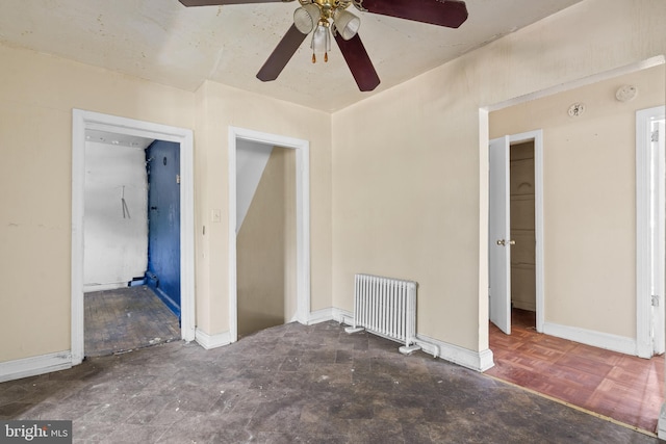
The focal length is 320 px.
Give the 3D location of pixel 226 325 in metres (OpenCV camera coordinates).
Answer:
(-1.00, 0.97, 3.03)

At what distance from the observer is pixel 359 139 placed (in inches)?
138

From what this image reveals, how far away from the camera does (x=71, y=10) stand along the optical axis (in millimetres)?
1968

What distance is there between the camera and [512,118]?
352 centimetres

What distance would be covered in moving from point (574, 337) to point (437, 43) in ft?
9.53

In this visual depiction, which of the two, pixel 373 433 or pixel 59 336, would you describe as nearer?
pixel 373 433

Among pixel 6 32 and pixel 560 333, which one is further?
pixel 560 333

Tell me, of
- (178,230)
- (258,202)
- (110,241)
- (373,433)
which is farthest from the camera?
(110,241)

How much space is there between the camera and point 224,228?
303 centimetres

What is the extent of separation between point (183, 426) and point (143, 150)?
536cm

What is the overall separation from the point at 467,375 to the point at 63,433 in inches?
99.8

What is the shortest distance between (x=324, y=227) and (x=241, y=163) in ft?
4.85

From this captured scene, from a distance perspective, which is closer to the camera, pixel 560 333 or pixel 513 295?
pixel 560 333

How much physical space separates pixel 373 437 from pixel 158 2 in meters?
2.72

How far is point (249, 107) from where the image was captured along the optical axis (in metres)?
3.20

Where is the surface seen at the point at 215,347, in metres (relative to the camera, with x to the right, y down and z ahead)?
(-1.06, 1.14, 2.93)

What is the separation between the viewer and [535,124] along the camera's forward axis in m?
3.35

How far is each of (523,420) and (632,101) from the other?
272 cm

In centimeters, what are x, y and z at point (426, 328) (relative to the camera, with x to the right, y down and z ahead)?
(82, 93, 284)

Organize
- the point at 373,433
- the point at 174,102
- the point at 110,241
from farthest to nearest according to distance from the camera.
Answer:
1. the point at 110,241
2. the point at 174,102
3. the point at 373,433

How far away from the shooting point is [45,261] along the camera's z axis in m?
2.46

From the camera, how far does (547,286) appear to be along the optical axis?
326 centimetres

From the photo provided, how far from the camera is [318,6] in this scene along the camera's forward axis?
4.70 feet
